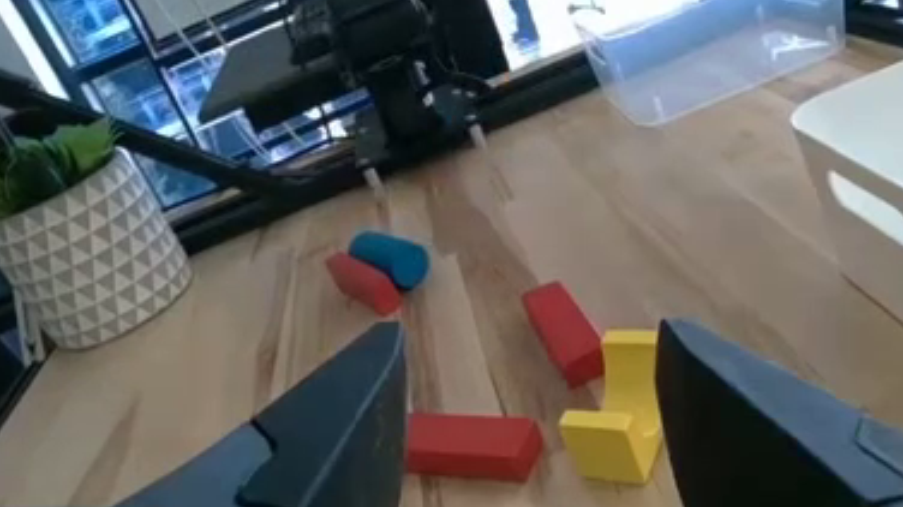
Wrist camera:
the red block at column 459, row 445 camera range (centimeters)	35
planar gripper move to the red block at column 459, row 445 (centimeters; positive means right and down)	[-1, +16]
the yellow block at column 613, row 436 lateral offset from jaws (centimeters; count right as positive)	+5
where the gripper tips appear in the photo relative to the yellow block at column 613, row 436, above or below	above
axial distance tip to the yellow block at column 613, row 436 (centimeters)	16
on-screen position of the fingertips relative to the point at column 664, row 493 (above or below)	above
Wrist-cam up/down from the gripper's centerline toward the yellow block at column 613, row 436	down
